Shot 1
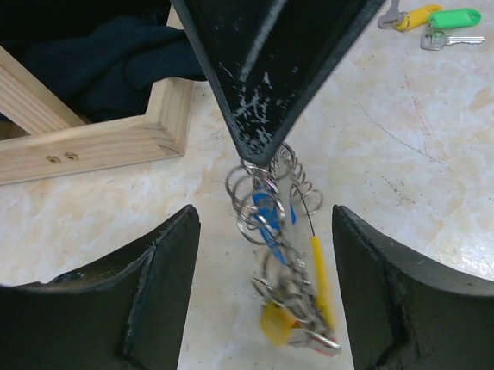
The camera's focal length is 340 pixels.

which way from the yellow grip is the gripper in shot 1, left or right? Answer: left
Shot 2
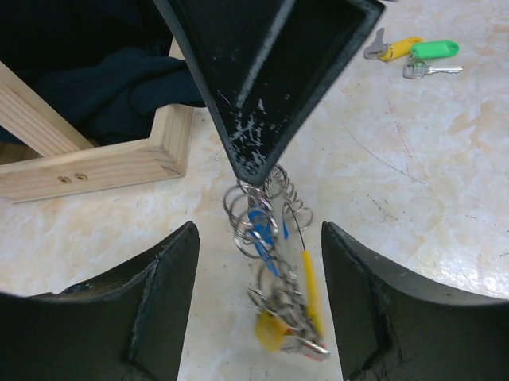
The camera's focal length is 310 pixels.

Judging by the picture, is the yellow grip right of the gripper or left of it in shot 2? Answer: right
